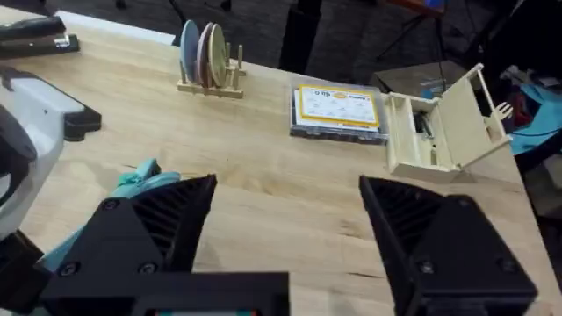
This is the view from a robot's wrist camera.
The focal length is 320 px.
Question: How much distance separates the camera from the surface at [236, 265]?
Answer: 46.8 cm

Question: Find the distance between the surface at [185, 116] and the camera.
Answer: 60.5 cm

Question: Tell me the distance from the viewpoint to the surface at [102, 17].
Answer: 208.9 cm

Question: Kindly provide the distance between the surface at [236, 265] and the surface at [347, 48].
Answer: 215.8 cm

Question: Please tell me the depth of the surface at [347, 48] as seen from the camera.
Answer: 234.4 cm

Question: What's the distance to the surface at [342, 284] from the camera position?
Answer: 47.9 cm

